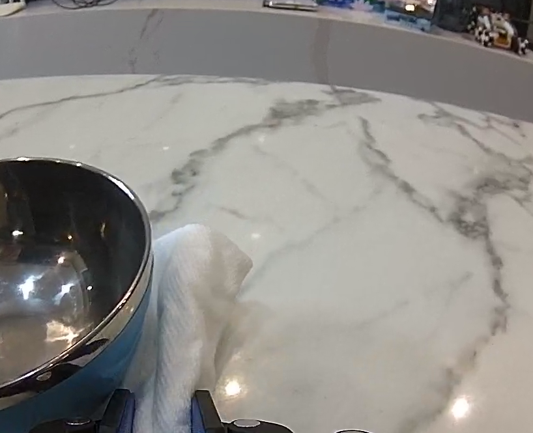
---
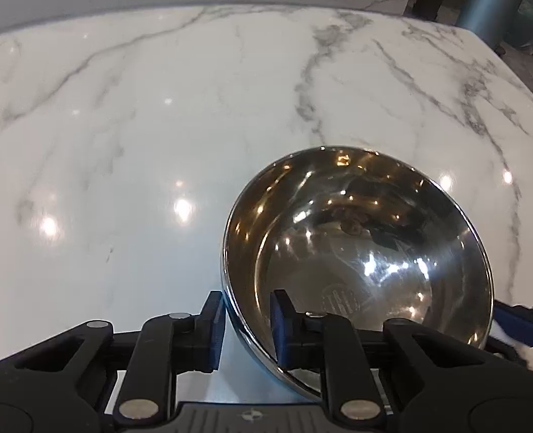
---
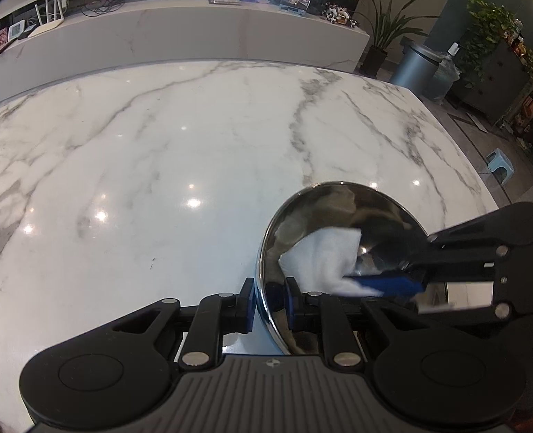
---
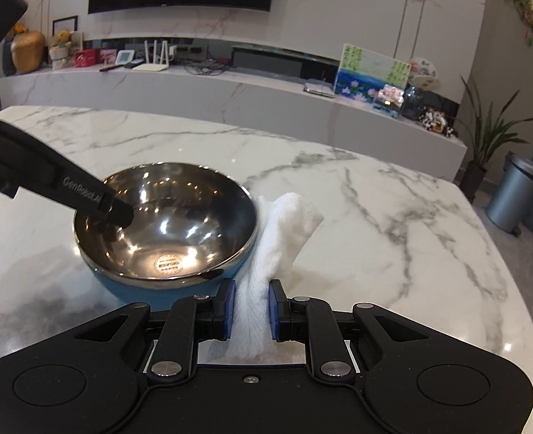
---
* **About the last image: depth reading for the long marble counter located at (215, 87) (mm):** 1339
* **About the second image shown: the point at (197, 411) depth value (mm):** 61
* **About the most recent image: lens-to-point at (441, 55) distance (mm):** 1216
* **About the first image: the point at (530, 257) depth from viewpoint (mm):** 296
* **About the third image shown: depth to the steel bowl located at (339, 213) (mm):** 178
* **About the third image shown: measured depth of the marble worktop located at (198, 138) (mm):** 255
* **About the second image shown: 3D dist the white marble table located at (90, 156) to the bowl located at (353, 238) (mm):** 190
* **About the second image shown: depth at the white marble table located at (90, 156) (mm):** 251
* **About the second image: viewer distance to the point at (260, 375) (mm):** 188
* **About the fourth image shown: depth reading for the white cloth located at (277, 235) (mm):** 158
